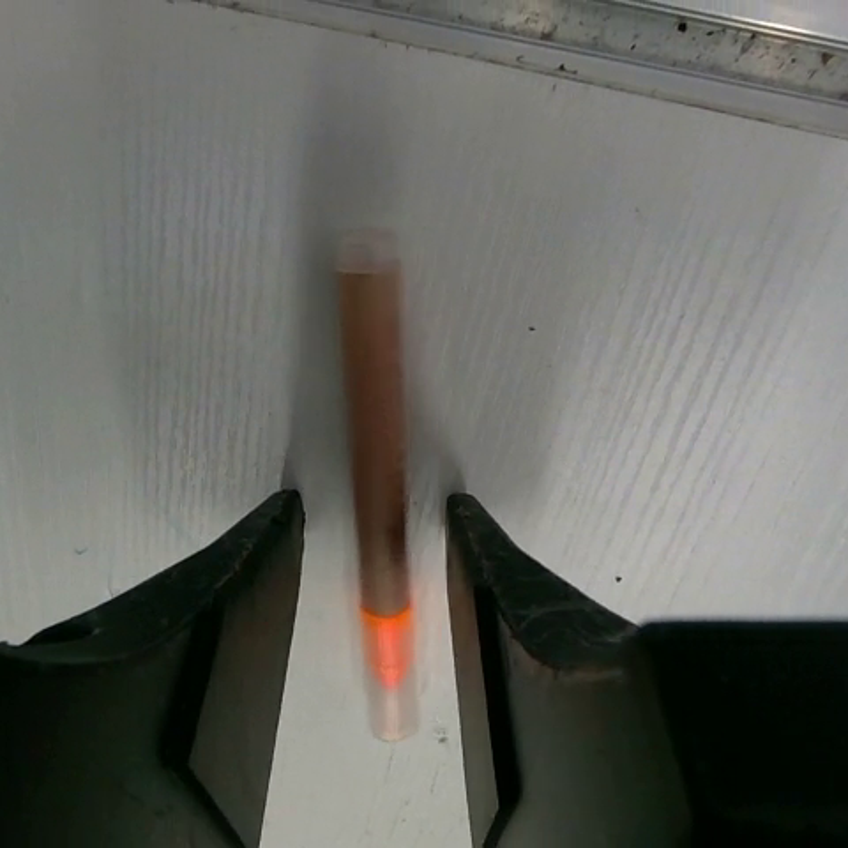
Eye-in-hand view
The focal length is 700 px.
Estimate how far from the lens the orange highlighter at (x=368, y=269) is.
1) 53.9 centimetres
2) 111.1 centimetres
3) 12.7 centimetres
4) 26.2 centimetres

3

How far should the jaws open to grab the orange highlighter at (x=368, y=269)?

1.1 centimetres

